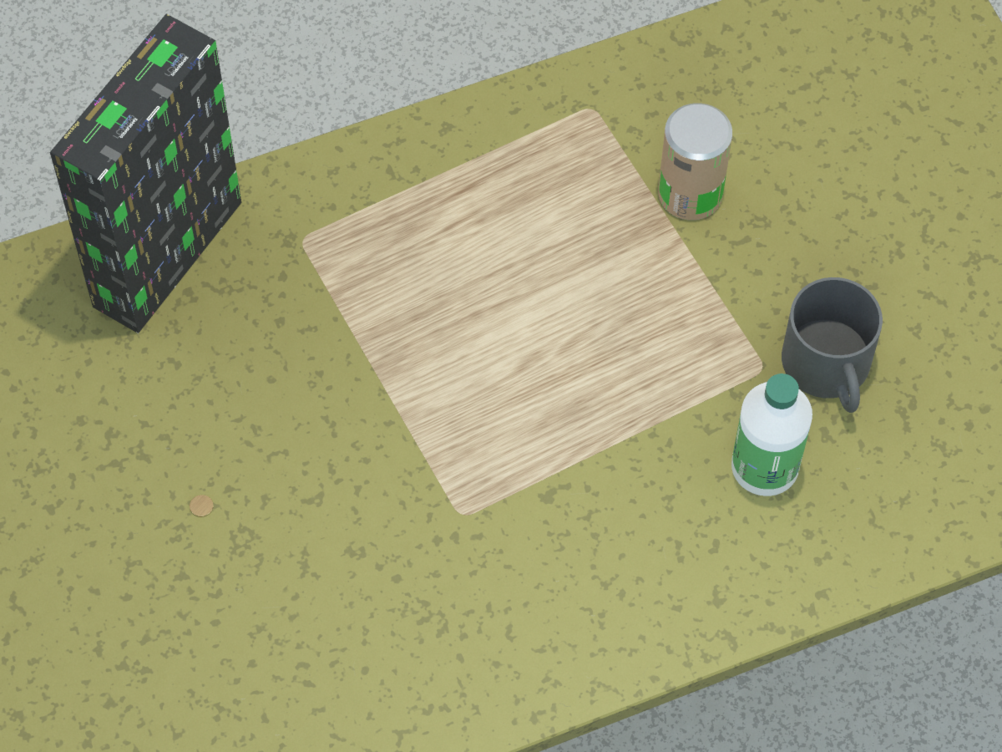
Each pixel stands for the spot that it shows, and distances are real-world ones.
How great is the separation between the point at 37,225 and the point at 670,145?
4.034 ft

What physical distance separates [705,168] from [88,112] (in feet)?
1.985

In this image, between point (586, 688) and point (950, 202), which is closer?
point (586, 688)

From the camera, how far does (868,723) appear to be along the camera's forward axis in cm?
316.1

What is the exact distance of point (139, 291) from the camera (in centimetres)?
251.5

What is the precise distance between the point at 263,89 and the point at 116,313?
1.078 meters

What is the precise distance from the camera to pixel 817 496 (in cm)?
249.0

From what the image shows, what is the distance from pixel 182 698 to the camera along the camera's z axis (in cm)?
239.2

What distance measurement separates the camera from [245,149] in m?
3.535

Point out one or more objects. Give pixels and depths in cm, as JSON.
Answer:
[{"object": "mug", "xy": [832, 339], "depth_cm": 256.4}, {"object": "can", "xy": [695, 161], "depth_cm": 252.8}]

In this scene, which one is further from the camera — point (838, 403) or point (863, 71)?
point (863, 71)

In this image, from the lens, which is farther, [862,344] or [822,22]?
[822,22]

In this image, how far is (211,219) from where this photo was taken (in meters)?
2.588

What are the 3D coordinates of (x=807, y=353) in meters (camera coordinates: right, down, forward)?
(0.293, -0.022, 2.477)

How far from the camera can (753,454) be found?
242.4cm

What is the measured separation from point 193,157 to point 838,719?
1169mm

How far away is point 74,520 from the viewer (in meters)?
2.474

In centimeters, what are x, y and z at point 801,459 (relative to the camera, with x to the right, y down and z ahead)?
(28.4, 7.9, 245.7)
